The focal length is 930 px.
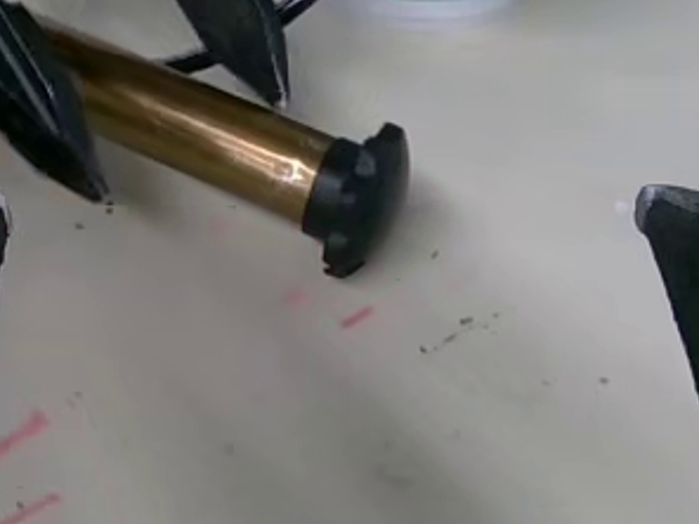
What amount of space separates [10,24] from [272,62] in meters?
0.086

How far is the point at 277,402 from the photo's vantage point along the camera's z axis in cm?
25.2

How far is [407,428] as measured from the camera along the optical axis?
0.250m

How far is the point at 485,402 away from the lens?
25.8 centimetres

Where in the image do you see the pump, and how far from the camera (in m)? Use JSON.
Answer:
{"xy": [187, 133], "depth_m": 0.271}

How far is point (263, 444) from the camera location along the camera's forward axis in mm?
243

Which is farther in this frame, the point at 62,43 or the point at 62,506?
the point at 62,43

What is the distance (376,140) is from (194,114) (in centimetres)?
5.4

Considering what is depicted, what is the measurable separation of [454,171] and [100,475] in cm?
15.2

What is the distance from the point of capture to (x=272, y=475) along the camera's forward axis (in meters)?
0.238

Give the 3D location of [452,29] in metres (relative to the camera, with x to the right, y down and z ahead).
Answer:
(0.041, -0.092, 0.368)

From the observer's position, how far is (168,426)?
243mm

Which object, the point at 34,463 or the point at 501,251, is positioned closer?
the point at 34,463

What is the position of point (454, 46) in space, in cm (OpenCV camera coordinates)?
(4.1, -8.4, 36.1)

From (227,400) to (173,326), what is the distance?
0.028m

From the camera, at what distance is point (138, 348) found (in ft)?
0.844

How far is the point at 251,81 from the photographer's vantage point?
0.296 meters
